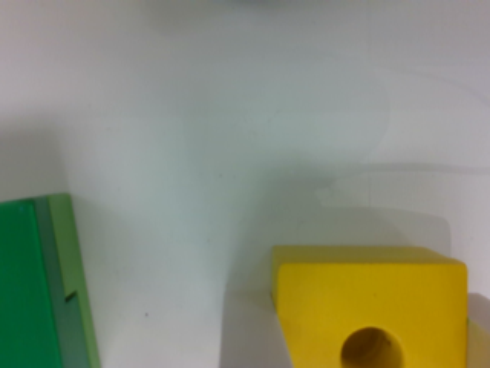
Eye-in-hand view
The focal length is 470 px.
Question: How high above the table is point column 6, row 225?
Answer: about 2.8 centimetres

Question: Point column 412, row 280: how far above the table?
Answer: about 3.6 centimetres

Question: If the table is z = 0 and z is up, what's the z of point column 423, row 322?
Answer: about 3.6 centimetres

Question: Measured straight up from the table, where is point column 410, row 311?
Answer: about 3.6 centimetres

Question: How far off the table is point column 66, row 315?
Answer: about 2.0 centimetres

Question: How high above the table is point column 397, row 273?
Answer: about 3.6 centimetres

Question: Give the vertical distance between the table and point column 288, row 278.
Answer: about 3.5 centimetres

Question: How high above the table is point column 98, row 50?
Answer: about 0.0 centimetres

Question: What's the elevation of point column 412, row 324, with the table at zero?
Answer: about 3.6 centimetres

